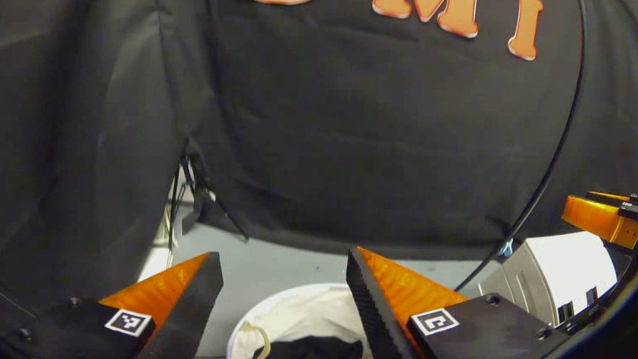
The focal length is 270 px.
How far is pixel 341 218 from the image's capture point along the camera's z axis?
1192 millimetres

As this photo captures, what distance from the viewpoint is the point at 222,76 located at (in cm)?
75.8

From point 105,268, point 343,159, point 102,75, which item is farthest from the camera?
point 343,159

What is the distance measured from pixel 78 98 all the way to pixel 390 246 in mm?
1298

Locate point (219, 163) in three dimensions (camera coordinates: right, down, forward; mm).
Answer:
(-397, -65, 1010)

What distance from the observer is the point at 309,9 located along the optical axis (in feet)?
2.053

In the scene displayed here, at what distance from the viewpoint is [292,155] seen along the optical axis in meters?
0.985

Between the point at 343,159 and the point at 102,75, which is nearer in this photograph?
the point at 102,75

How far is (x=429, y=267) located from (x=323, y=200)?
0.648 meters

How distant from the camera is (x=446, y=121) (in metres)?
0.806

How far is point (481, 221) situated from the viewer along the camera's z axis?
3.158ft

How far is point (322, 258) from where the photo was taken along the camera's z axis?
1233 mm

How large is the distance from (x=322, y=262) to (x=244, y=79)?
96.4cm

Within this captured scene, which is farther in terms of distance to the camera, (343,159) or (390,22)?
(343,159)

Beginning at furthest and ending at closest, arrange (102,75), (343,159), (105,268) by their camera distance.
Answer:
(343,159), (105,268), (102,75)

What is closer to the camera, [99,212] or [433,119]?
[99,212]

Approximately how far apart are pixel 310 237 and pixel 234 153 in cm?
59.0

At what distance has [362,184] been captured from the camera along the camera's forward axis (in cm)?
105.7

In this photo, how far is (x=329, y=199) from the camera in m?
1.142

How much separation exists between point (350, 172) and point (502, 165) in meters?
0.594

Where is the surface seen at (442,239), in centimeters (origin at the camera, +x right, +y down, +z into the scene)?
(54.7, 31.6, 107.2)

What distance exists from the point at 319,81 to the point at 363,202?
589 mm

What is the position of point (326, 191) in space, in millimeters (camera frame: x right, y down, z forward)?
(32, 60, 1114)
